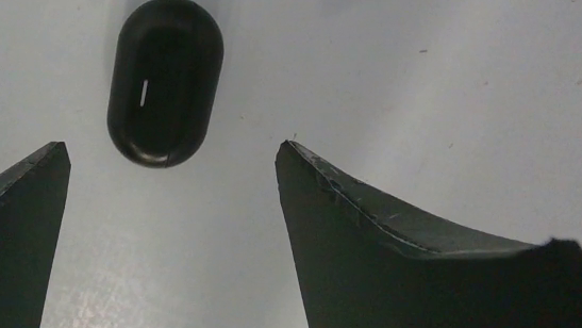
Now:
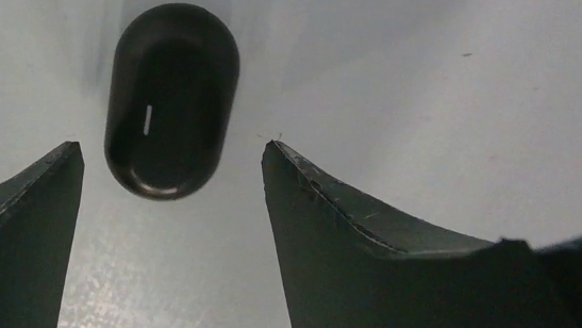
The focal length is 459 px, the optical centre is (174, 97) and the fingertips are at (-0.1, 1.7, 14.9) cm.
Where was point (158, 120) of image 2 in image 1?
[152, 94]
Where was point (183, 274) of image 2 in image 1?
[174, 243]
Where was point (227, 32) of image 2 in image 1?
[213, 23]
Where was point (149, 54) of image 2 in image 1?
[146, 39]
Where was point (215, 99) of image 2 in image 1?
[202, 79]
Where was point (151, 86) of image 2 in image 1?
[148, 66]
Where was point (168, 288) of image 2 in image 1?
[160, 256]
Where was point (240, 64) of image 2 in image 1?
[225, 50]
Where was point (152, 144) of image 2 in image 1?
[147, 116]
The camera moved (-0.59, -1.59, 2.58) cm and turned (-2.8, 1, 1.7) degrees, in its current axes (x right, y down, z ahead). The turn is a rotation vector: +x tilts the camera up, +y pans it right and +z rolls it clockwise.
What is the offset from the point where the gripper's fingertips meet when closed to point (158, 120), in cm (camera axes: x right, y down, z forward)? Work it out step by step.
Same point in image 1: (152, 94)
Lens distortion: small
With the camera's turn undone = (152, 94) rotated by (2.8, -1, -1.7) degrees = (144, 72)
Shift in y = 72 - 120 = -48 px
Pixels from centre = 72 - 97 = -25 px
Depth = (focal length * move down - pixels from centre * move ahead) / shift = (459 * (-1.59) - (-25) * 2.58) / (-48) = (-729.81 - (-64.5)) / (-48) = -665.31 / (-48) = 13.9 cm
Right of the camera = (x - centre x) * depth / focal length = (158 - 174) * 13.9 / 459 = -0.5 cm
Down from the camera = (y - centre y) * depth / focal length = (120 - 97) * 13.9 / 459 = 0.7 cm
Offset = (right, down, depth) - fingertips = (-0.5, 0.7, 13.9) - (-0.1, 1.7, 14.9) = (-0.4, -1.0, -1.0) cm
Would the fingertips close on that exact spot? maybe
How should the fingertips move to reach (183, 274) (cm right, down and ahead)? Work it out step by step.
Same point in image 1: (174, 243)
Lens distortion: small
With the camera's turn undone = (174, 243) rotated by (2.8, -1, -1.7) degrees = (170, 219)
Shift in y = 219 - 274 = -55 px
Pixels from centre = 219 - 97 = 122 px
Depth = (focal length * move down - pixels from centre * move ahead) / shift = (459 * (-1.59) - 122 * 2.58) / (-55) = (-729.81 - 314.76) / (-55) = -1044.57 / (-55) = 19.0 cm
Right of the camera = (x - centre x) * depth / focal length = (183 - 174) * 19.0 / 459 = 0.4 cm
Down from the camera = (y - centre y) * depth / focal length = (274 - 97) * 19.0 / 459 = 7.3 cm
Offset = (right, down, depth) - fingertips = (0.4, 7.3, 19.0) - (-0.1, 1.7, 14.9) = (0.5, 5.6, 4.1) cm
Would the fingertips close on that exact spot? no
